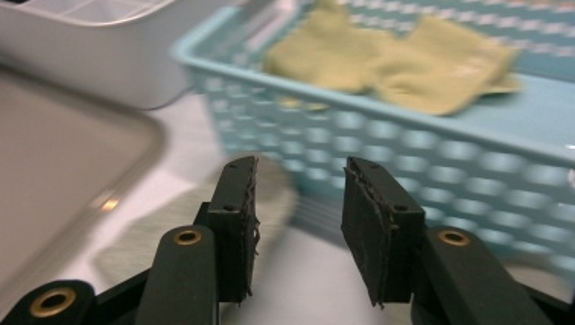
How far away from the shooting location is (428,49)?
274 millimetres

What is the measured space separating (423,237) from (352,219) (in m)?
0.024

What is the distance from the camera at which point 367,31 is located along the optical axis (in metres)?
0.285

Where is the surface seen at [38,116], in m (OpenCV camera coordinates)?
(-0.214, -0.040, 0.274)

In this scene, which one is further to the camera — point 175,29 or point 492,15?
point 492,15

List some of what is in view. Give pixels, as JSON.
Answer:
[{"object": "sock", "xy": [148, 240]}]

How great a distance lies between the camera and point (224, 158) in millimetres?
231

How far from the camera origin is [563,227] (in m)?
0.135

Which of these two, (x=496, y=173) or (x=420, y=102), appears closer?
(x=496, y=173)

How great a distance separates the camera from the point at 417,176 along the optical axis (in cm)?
15.3

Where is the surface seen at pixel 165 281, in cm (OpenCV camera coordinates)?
(-2.1, 2.0, 5.5)

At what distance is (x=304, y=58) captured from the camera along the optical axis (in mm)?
265

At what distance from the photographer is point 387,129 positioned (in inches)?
5.57

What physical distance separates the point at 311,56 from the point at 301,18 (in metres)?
0.036

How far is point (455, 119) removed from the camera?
0.244 m

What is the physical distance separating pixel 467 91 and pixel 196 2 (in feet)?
0.702

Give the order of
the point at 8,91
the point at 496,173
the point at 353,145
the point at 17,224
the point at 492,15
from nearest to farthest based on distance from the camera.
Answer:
the point at 496,173
the point at 353,145
the point at 17,224
the point at 492,15
the point at 8,91

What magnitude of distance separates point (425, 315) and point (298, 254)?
116 mm
